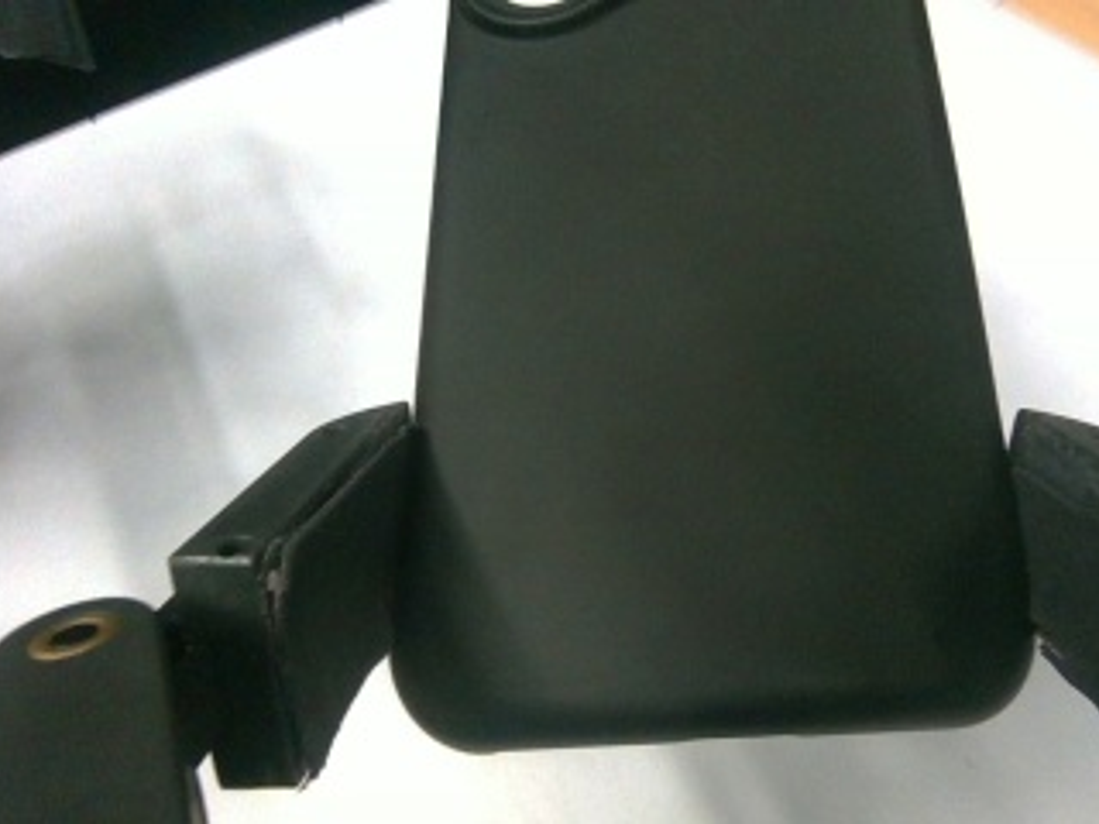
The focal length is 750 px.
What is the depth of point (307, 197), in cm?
30.6
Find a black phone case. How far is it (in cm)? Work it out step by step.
Position in the image: (709, 557)
Endpoints: (420, 375), (990, 375)
Span in pixels = 990 - 420 = 570 px
True span: about 6.9 cm
Depth = focal length * true span / span in pixels = 750 * 6.9 / 570 = 9.1 cm
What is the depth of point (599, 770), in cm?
18.7
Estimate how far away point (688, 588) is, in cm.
8.4
